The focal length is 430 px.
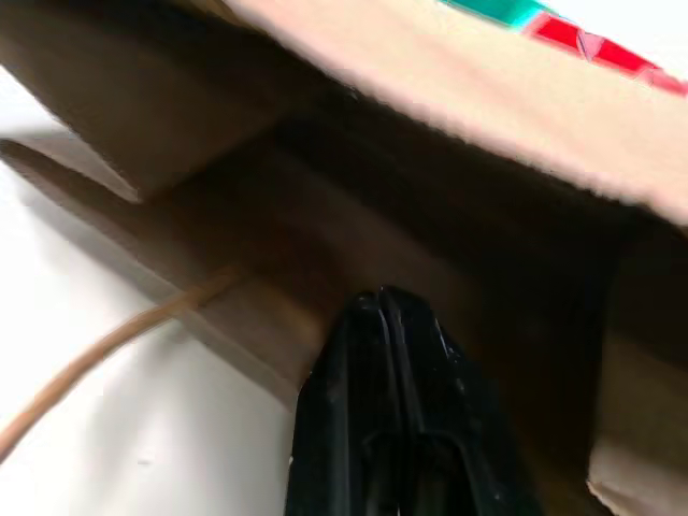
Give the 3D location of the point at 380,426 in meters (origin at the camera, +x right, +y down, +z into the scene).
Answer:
(0.006, 0.025, 0.061)

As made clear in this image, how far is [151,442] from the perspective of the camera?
0.089 meters

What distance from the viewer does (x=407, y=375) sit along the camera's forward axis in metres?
0.066

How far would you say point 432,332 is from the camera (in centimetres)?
7.2

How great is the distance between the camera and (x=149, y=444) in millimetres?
89

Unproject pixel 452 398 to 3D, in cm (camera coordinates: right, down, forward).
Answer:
(1.7, 2.1, 6.3)

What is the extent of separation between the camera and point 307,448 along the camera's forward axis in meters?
0.061

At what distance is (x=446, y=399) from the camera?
2.46 inches

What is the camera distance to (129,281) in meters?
0.105

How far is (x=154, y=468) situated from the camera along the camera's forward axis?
0.283 ft

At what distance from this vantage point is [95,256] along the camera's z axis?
0.358 feet

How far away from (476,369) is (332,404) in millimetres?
25

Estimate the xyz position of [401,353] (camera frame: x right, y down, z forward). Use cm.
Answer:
(1.1, 1.6, 6.9)
